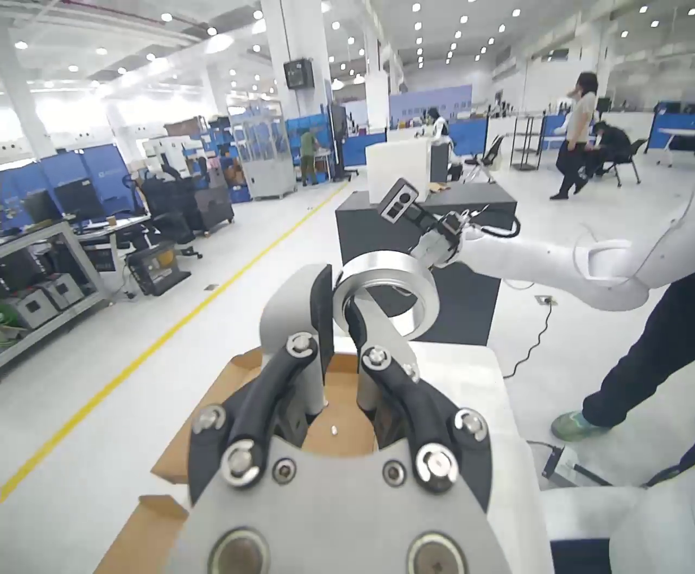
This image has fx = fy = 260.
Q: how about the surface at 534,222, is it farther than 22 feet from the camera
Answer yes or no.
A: no
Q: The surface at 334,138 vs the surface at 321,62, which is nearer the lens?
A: the surface at 321,62
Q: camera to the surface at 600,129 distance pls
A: 12.9 feet
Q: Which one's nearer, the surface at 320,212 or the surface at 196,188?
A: the surface at 196,188
